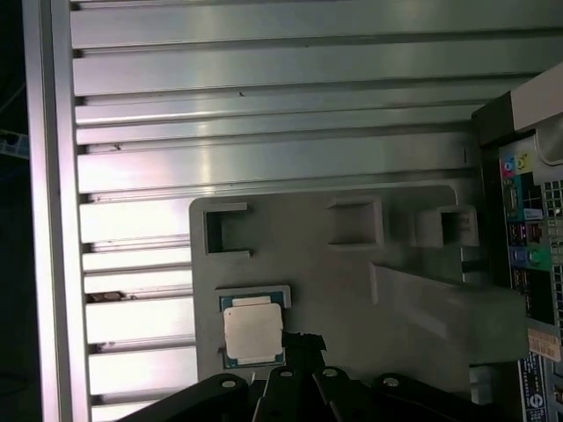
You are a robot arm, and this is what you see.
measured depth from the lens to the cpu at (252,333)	25.7 cm.
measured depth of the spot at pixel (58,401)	26.6 cm.
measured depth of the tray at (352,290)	27.7 cm.
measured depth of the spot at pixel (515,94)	23.4 cm.
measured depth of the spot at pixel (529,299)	25.6 cm.
